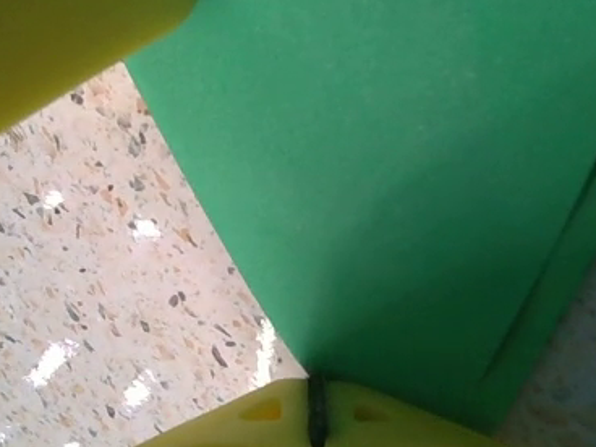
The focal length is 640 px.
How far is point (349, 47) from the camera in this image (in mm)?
65

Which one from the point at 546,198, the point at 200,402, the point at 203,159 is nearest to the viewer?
the point at 546,198

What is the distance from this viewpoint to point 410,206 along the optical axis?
7.0 cm

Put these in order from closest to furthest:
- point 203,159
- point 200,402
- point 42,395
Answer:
point 203,159 → point 200,402 → point 42,395

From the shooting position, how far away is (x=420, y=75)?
0.205 ft

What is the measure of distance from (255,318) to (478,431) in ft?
0.115

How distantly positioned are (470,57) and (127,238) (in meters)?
0.067

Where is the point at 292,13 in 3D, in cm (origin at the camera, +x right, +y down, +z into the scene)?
(-0.1, -2.3, 6.7)

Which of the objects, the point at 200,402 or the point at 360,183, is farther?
the point at 200,402

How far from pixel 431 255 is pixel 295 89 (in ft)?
0.080

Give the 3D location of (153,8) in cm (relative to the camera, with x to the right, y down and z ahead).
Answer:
(-1.4, -2.1, 6.2)

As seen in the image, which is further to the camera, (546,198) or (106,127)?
(106,127)

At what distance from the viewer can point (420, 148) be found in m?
0.066

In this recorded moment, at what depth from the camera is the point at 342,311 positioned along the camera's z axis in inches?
3.30

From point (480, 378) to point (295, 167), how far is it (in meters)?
0.033

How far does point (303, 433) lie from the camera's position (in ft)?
0.246

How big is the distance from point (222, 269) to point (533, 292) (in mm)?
46

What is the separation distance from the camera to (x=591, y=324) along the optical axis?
6.6 cm

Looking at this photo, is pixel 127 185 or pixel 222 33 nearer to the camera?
pixel 222 33

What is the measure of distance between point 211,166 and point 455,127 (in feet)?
0.116

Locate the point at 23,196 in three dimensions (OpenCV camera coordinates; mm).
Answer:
(-51, -5, 119)

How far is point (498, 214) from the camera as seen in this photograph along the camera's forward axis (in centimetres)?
6.5

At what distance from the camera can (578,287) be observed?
0.064 m
